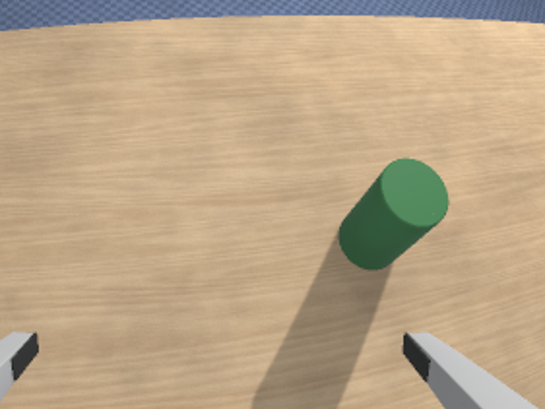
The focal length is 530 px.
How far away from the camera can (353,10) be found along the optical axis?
1.552 m

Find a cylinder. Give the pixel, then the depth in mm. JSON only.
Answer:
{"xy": [392, 214], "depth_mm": 251}

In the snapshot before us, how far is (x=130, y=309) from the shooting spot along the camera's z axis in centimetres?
26.4

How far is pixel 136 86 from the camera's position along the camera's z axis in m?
0.325

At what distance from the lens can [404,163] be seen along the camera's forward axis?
266mm

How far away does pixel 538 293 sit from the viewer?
1.069 feet

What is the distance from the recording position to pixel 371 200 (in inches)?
10.47

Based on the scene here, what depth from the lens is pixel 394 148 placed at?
0.350 meters
